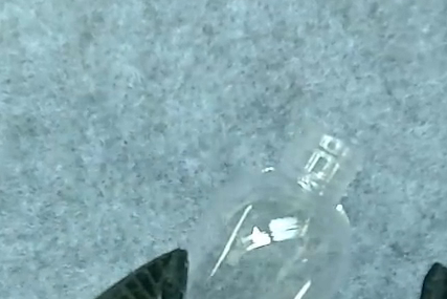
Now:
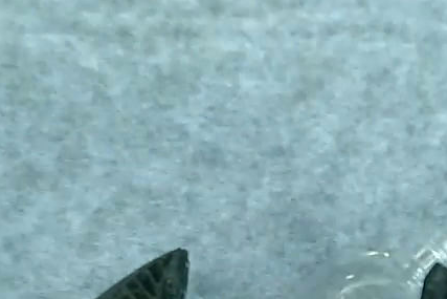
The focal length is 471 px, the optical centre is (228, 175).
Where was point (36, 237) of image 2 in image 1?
out of view
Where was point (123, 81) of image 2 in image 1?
out of view
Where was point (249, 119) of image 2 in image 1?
[50, 78]
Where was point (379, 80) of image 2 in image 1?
out of view
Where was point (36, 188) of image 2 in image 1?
out of view
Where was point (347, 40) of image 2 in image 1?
out of view
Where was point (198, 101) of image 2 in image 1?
out of view
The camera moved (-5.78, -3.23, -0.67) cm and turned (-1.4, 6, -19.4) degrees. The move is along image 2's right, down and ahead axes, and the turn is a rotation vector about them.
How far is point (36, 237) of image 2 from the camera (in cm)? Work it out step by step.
Match in image 1: out of view, so can't triangulate
Estimated depth ~ 14.2 cm
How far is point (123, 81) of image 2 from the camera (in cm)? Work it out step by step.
Match in image 1: out of view, so can't triangulate
Estimated depth ~ 13.0 cm
